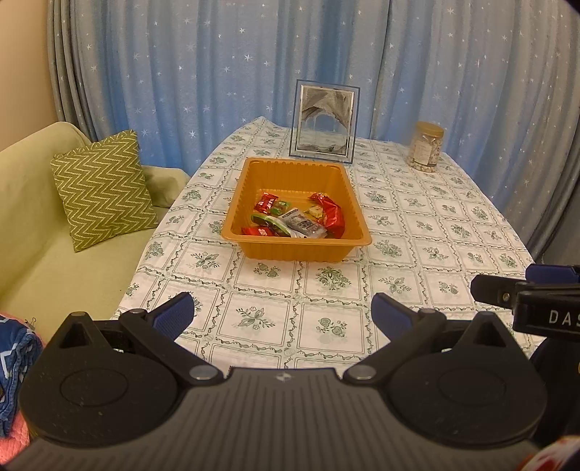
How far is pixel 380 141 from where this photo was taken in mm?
922

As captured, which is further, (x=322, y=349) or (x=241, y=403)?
(x=322, y=349)

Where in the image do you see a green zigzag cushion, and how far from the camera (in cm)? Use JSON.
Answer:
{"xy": [103, 188], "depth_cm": 83.6}

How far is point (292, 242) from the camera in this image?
36.9 cm

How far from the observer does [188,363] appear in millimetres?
63

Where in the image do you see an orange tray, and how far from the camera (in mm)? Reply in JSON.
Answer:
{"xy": [357, 232], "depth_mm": 404}

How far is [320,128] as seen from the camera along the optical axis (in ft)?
2.264

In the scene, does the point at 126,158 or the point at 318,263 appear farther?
the point at 126,158

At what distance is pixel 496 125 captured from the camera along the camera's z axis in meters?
0.835

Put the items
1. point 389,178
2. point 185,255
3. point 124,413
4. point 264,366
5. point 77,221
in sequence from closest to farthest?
point 124,413 < point 264,366 < point 185,255 < point 389,178 < point 77,221

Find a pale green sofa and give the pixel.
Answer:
[33, 254]

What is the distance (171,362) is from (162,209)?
1148 millimetres

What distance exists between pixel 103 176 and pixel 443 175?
3.844 ft

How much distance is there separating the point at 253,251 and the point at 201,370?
1.144 ft

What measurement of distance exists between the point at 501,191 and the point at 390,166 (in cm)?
84.0

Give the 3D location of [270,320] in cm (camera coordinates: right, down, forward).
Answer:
(-1.6, 11.9, 33.9)

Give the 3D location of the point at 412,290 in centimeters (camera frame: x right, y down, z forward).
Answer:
(20.4, 9.6, 38.5)

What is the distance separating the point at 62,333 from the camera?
6.5cm

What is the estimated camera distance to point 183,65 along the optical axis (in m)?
0.855

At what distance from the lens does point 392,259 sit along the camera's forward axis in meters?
0.440
